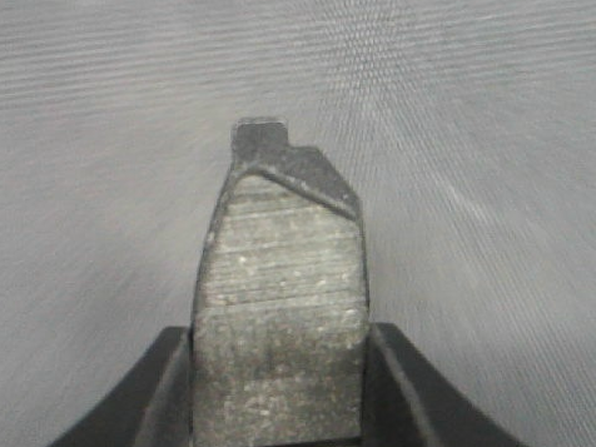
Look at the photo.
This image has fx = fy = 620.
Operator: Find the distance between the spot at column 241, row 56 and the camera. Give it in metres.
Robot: 0.179m
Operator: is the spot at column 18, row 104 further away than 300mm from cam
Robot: no
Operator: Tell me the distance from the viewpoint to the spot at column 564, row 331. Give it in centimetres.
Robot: 17.8cm
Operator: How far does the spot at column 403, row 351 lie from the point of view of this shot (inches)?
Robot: 4.1in
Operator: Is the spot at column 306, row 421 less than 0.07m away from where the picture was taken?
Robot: no
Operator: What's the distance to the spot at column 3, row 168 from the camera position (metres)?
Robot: 0.175m
